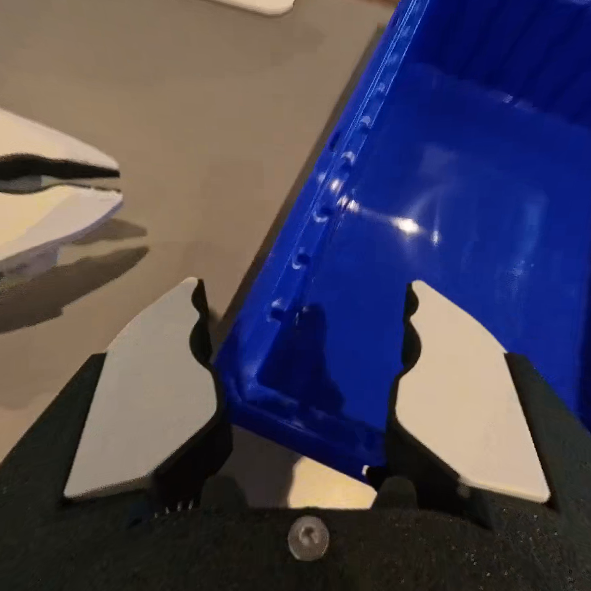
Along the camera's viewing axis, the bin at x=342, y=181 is 18.6 cm out.
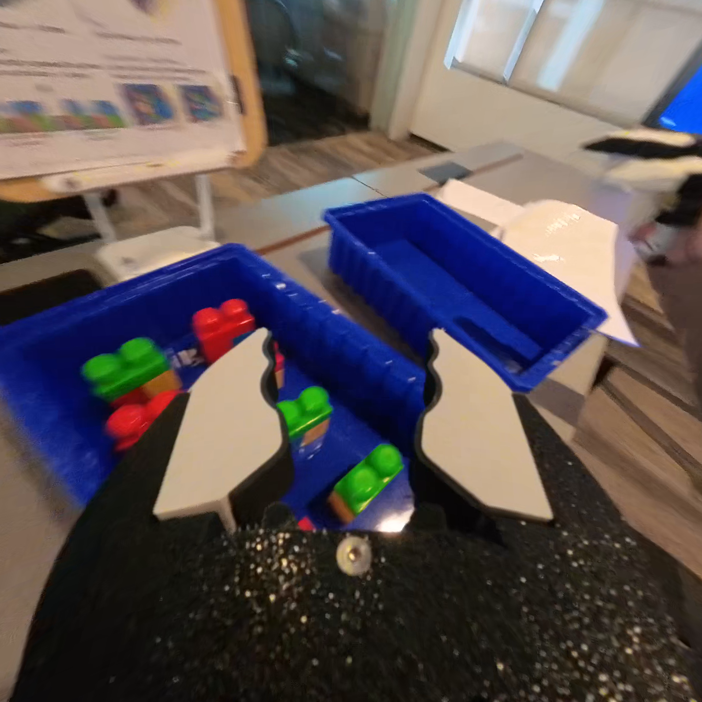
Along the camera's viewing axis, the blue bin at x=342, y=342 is 35.0 cm out.
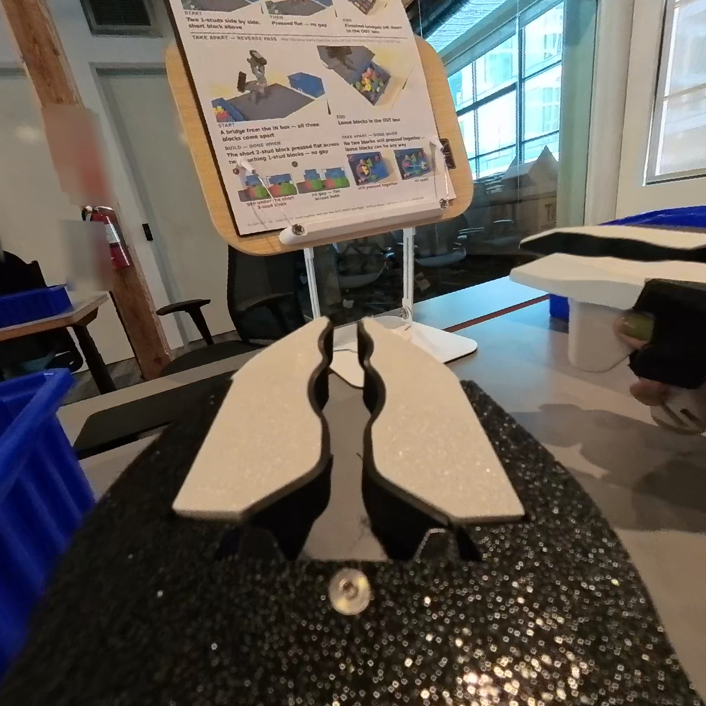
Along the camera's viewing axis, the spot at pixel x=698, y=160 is 310.4 cm out.
